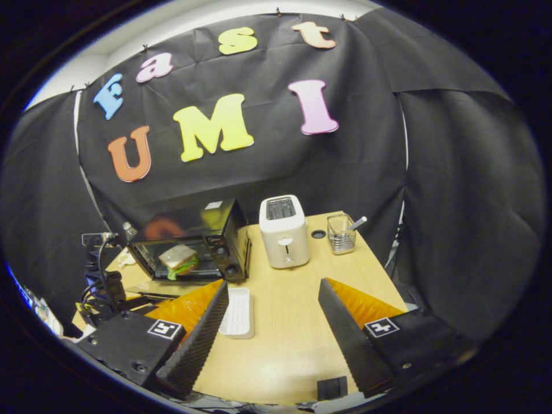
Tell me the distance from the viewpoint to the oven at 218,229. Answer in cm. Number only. 42.1
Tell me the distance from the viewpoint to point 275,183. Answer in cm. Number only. 81.7
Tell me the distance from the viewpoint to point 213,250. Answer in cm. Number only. 41.9
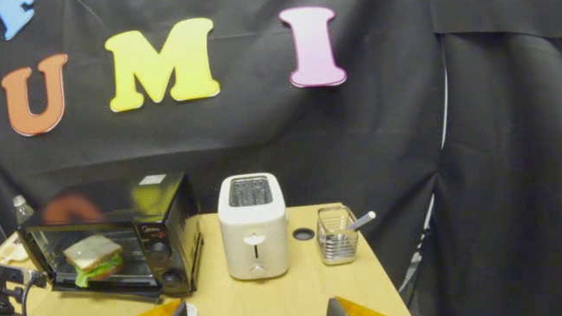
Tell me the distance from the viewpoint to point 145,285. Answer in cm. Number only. 43.0
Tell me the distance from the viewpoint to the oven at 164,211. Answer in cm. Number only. 41.4
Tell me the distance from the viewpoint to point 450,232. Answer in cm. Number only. 82.8
